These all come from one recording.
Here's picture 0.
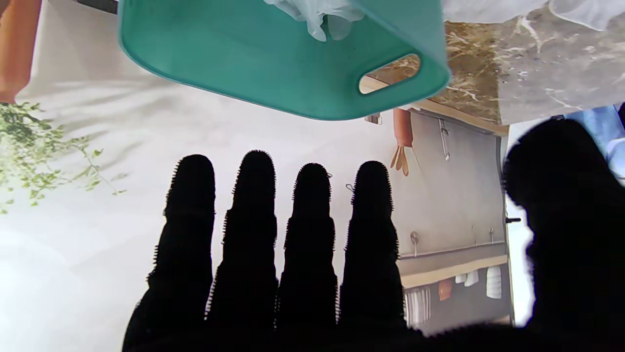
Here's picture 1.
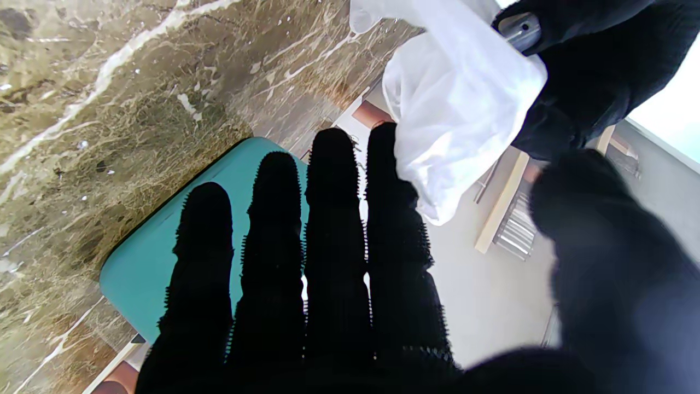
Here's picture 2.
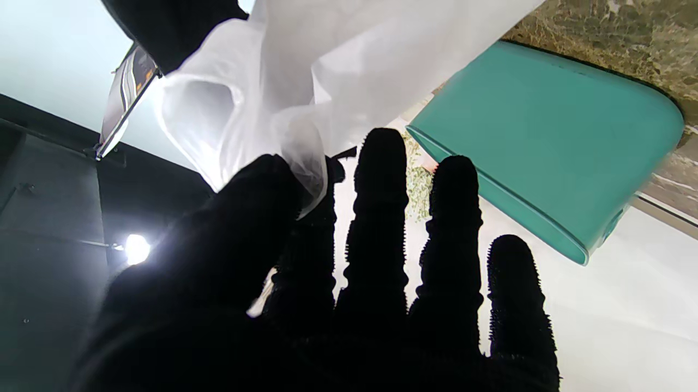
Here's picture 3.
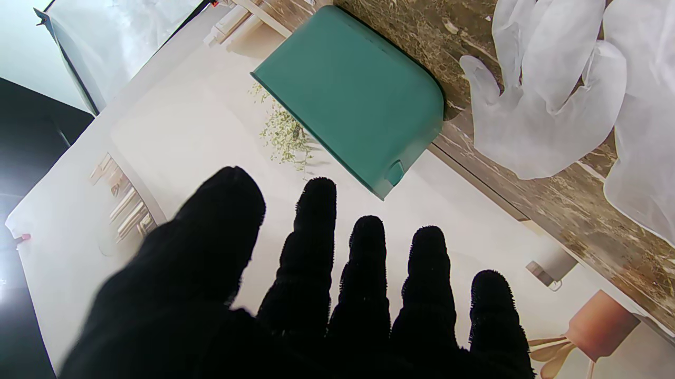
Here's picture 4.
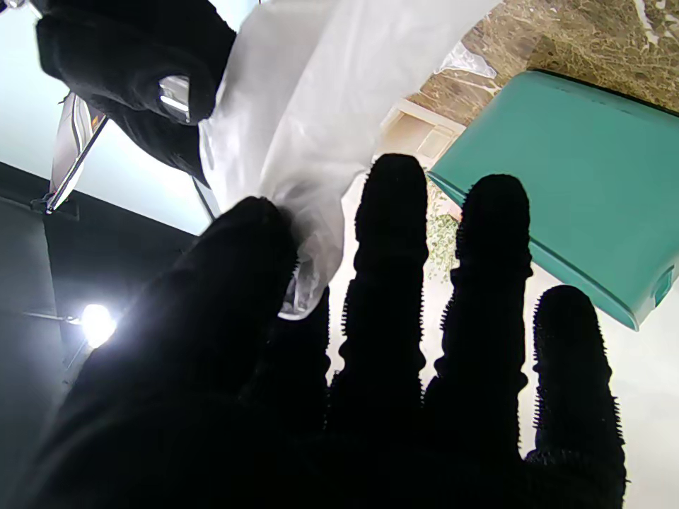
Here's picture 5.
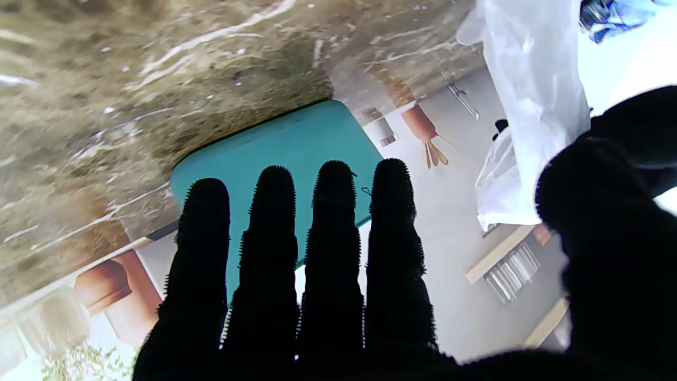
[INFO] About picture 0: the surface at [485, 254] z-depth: 873 mm
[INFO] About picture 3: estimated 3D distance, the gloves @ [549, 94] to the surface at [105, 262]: 1166 mm
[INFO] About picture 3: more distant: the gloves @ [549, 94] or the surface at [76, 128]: the surface at [76, 128]
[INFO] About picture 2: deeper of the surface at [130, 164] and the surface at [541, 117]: the surface at [130, 164]
